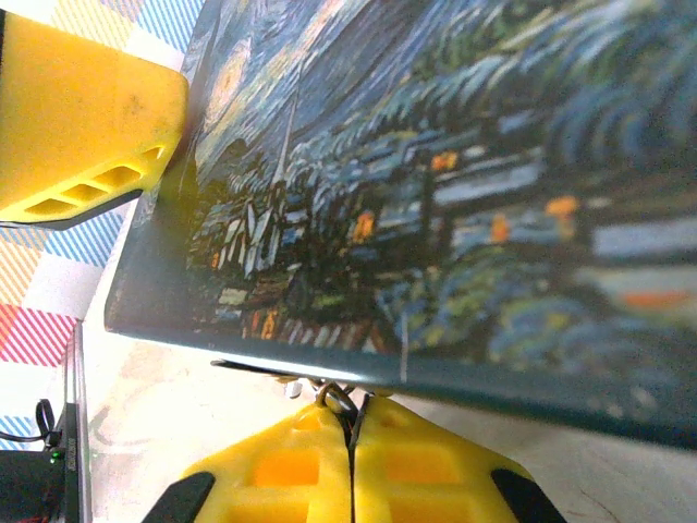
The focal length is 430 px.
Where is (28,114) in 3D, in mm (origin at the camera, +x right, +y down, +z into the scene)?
(-85, -40, 115)

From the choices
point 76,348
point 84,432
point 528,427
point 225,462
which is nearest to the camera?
point 225,462

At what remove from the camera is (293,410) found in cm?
16.7

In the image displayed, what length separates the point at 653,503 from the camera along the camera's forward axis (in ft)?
0.25

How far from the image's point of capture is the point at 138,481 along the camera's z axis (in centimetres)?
26.7

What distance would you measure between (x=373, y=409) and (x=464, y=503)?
0.03 metres

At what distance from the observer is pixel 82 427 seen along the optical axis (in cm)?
41.9

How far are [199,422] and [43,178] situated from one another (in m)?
0.16

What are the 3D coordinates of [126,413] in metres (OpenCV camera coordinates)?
(-0.166, 0.115, 0.326)

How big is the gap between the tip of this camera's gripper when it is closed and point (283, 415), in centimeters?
8.6

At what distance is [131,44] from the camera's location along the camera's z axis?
1.960 feet

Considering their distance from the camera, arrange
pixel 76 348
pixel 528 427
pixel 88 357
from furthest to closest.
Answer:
1. pixel 76 348
2. pixel 88 357
3. pixel 528 427

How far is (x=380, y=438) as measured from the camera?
0.07 meters

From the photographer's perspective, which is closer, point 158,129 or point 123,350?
point 158,129

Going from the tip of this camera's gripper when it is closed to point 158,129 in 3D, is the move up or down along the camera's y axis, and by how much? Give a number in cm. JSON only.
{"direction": "up", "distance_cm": 6.9}

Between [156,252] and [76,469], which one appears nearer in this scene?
[156,252]

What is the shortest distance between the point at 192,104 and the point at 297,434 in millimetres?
93

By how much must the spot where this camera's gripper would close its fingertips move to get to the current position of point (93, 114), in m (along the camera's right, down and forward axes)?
(-0.067, -0.074, 0.019)

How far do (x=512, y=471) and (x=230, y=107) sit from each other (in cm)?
8.6

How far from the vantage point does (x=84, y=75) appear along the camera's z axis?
11.2cm

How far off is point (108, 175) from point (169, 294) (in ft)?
0.18

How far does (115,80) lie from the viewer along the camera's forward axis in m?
0.11

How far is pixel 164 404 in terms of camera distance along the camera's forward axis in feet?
0.89

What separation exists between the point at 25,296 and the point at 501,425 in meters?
0.71

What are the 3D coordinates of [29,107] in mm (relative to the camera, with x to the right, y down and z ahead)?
(-85, -42, 115)

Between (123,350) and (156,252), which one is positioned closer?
(156,252)

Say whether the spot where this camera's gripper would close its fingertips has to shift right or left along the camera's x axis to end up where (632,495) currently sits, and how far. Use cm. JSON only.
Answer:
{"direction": "right", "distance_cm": 5.2}
